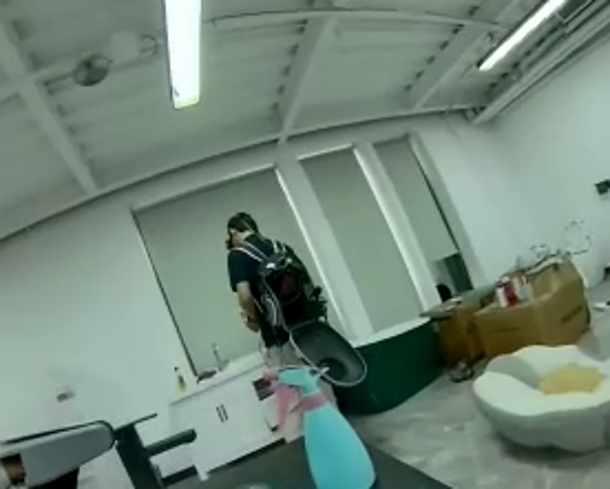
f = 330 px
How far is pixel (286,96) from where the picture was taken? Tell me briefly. Pixel (286,96) has a depth from the camera of 3.08 m.
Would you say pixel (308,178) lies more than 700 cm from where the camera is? No
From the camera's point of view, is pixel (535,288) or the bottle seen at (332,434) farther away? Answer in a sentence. When the bottle seen at (332,434) and pixel (535,288) are compared by camera distance, the farther is pixel (535,288).
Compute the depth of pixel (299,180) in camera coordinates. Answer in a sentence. From the viewpoint of this photo, pixel (299,180) is 3.56 m away.
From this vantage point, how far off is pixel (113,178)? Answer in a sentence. The estimated depth of pixel (113,178) from the camera is 2.76 m.
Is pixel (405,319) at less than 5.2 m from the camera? Yes
